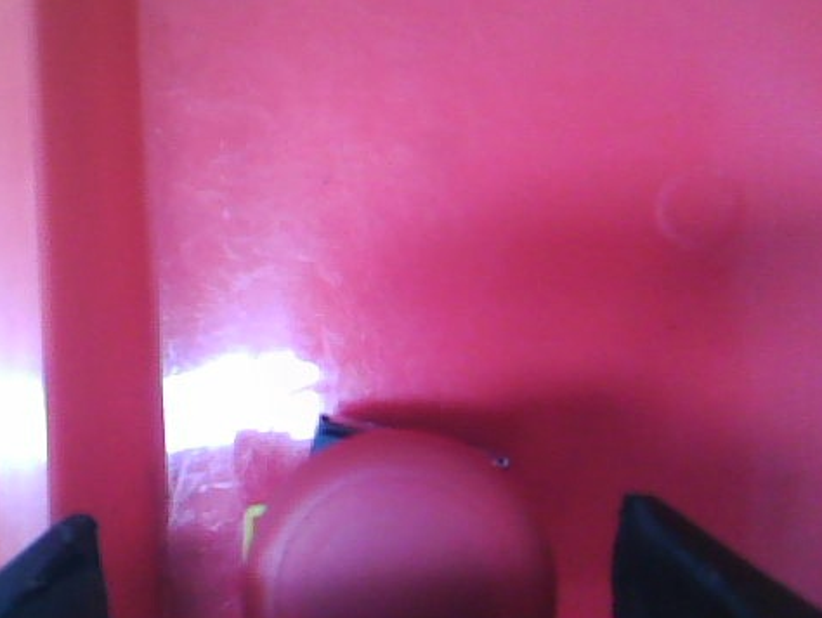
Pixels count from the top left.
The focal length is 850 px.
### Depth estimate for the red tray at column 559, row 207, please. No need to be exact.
About 7 in.

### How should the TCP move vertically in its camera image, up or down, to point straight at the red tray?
Up.

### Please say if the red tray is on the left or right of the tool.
Right.

